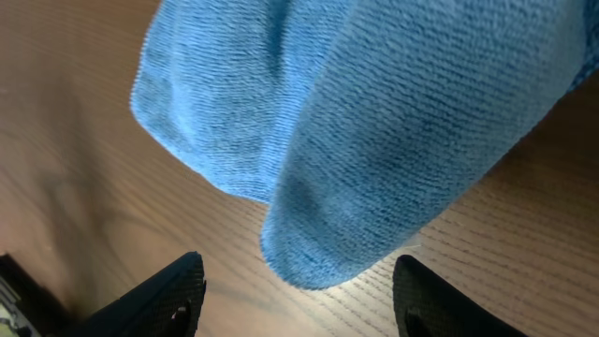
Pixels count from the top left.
Q1. Along the line the hand is pointing, how far ahead of the fingertips does the blue cloth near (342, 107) lie? A rough figure will do. Tell me briefly.
A1. Around 2 centimetres forward.

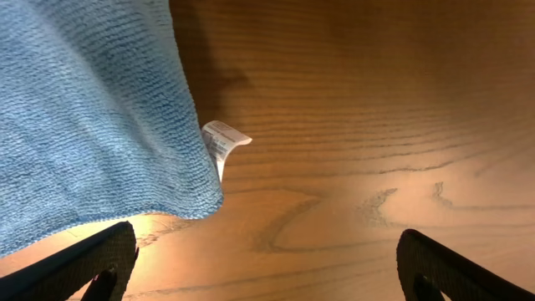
Q2. Along the line the hand is pointing, how far ahead of the fingertips does the small white tag lie? A rough figure will do. Tell me briefly.
A2. Around 6 centimetres forward.

